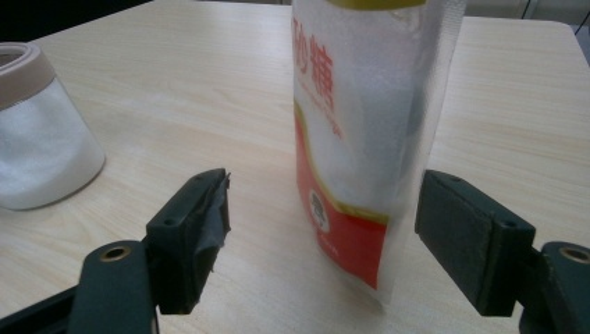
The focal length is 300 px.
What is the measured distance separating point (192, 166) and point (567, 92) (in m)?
0.359

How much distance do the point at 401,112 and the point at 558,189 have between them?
0.642 feet

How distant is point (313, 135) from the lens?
0.123 meters

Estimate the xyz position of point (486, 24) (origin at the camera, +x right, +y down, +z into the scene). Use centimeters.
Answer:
(28.3, -21.1, 44.3)

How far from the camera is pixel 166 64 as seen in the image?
1.338 ft

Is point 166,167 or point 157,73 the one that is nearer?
point 166,167

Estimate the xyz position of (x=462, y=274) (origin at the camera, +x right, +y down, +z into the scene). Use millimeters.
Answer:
(44, 28, 79)

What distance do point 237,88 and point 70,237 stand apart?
8.45 inches

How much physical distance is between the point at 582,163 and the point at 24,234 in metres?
0.395

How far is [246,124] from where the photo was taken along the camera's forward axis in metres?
0.283

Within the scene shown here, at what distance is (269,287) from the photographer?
162 mm

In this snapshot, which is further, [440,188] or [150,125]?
[150,125]

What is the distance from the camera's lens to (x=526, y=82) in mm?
312

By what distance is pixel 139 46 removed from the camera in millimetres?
467

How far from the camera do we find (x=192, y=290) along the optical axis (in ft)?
0.232

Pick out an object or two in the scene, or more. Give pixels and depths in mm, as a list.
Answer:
- upright red-and-white pouch [365, 125]: 90 mm

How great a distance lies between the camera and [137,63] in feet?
1.369
